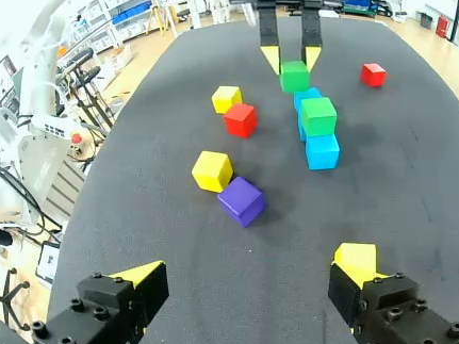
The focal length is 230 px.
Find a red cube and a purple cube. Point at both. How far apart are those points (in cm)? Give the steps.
Red cube: pixel (241, 118), depth ≈ 25.7 cm
Purple cube: pixel (241, 198), depth ≈ 19.8 cm
Offset in the image plane ≈ 9.0 cm
Depth offset = 25.7 − 19.8 = 5.9 cm
Straight-line distance = √(offset in the image plane² + depth offset²) = √(9.0² + 5.9²) = 10.8 cm
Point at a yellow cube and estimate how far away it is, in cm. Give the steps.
Position in the image: (212, 172)
Opposite edges: (208, 190), (216, 152)
Apparent size = √((216 − 208)² + (190 − 152)²) = 39 px
Real size ≈ 4.0 cm
Distance from the camera = focal length × real size ÷ apparent size = 230 × 4.0 ÷ 39 = 23.6 cm
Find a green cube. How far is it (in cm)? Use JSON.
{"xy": [318, 114], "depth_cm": 20.4}
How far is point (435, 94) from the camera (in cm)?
29.7
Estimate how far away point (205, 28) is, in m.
0.579
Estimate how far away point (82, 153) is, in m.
1.558
